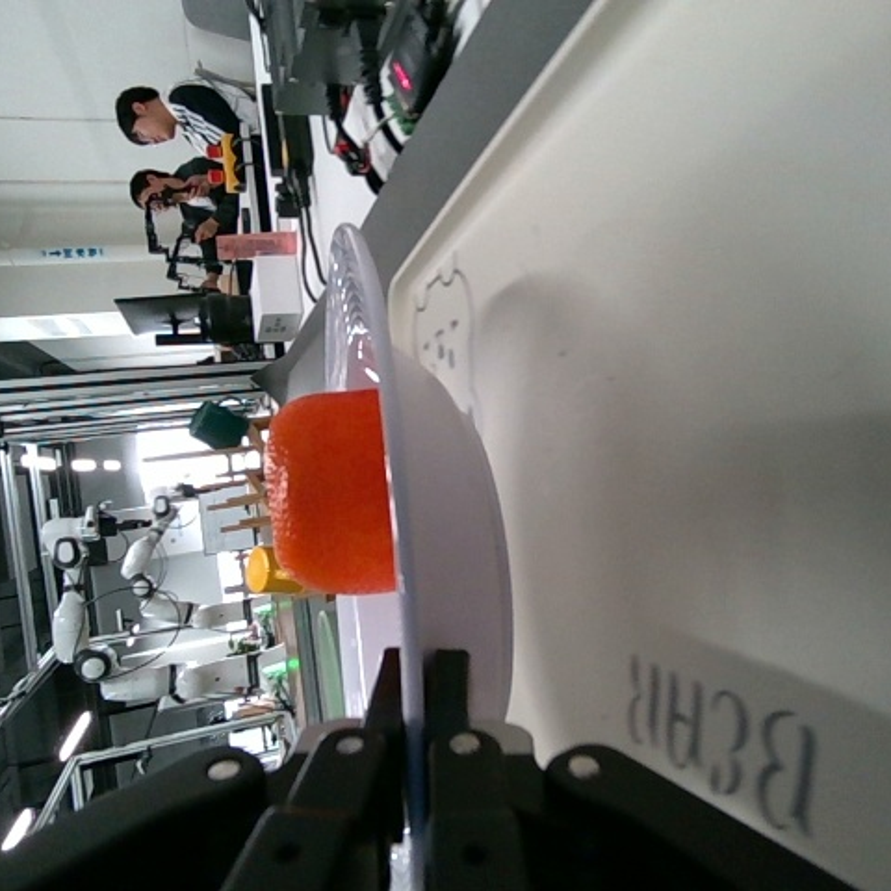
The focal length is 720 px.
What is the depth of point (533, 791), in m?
0.11
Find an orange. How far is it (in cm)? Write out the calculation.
Position in the image: (323, 459)
Edge pixels: (318, 393), (336, 593)
Apparent span = sqrt((336 - 318)^2 + (593 - 393)^2) = 201 px
Real span: about 5.5 cm
Depth = focal length * real span / apparent span = 720 * 5.5 / 201 = 19.7 cm
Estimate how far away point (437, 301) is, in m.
0.39
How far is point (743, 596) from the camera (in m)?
0.17
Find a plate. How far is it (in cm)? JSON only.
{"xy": [446, 518], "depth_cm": 15.1}
